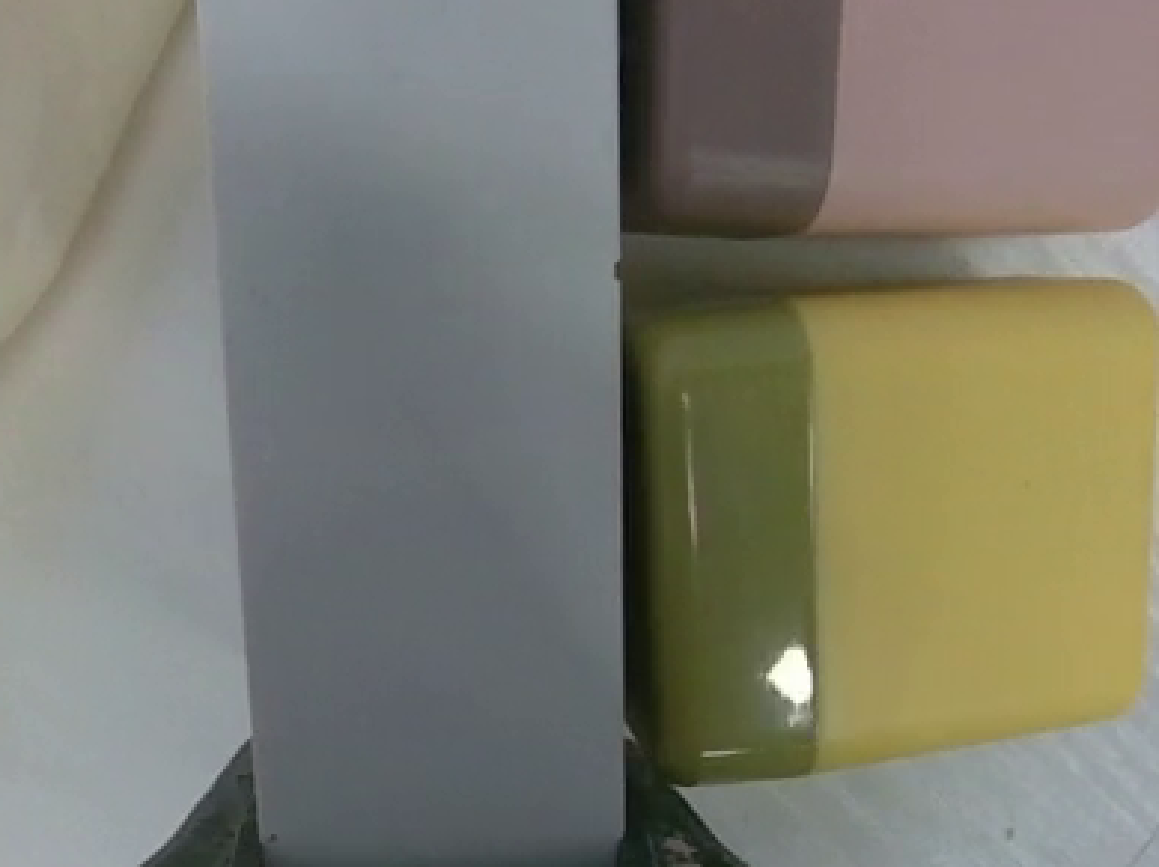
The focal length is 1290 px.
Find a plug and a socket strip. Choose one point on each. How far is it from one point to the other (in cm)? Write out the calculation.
Plug: at (898, 519), depth ≈ 10.5 cm
Socket strip: at (409, 329), depth ≈ 9.4 cm
Gap across the image ≈ 4.1 cm
Depth gap = 10.5 - 9.4 = 1.1 cm
Straight-line distance = √(gap across the image² + depth gap²) = √(4.1² + 1.1²) = 4.2 cm
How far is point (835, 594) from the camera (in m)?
0.106
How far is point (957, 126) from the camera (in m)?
0.099
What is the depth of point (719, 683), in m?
0.107
